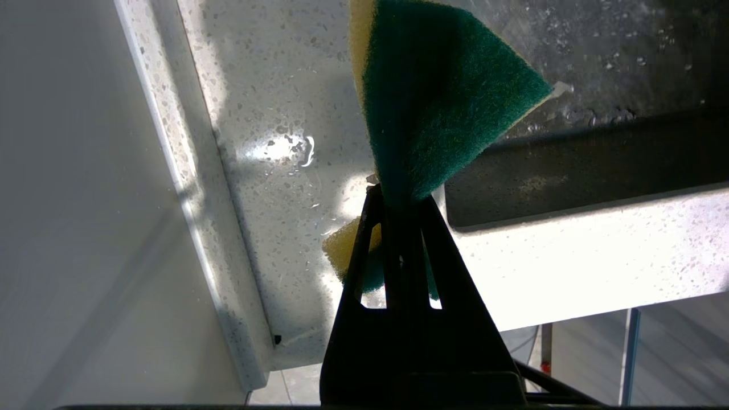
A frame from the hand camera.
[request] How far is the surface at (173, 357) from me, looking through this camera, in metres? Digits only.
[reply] 0.187
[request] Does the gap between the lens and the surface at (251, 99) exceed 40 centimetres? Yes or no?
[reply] no
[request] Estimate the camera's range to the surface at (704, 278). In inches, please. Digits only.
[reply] 12.5
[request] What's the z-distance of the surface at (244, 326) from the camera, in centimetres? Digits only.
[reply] 25.7
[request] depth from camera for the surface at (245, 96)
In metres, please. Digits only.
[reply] 0.246
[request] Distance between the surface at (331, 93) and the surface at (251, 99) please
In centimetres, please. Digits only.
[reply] 5.4
